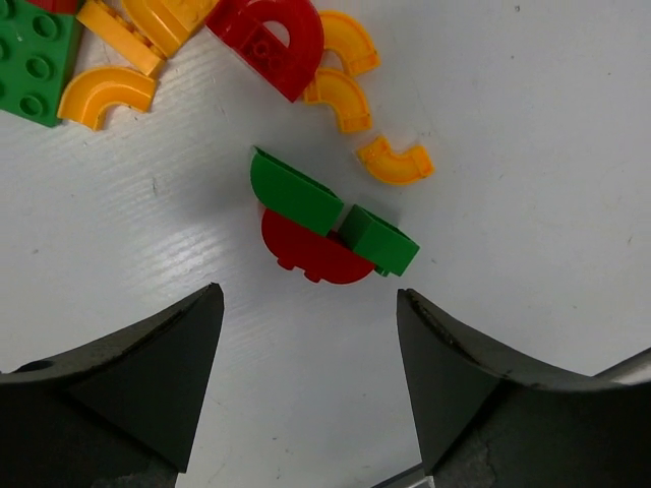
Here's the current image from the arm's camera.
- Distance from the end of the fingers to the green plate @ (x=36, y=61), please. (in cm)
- 14.2 cm.
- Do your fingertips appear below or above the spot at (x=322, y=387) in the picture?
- In the picture, the fingertips are above the spot at (x=322, y=387).
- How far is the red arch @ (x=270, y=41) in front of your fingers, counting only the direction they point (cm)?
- Approx. 9.3 cm.
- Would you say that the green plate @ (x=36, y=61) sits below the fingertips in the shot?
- No.
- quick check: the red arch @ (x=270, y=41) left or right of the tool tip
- Left, I think.
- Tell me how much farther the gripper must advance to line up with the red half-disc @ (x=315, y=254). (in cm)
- 3.9 cm more.
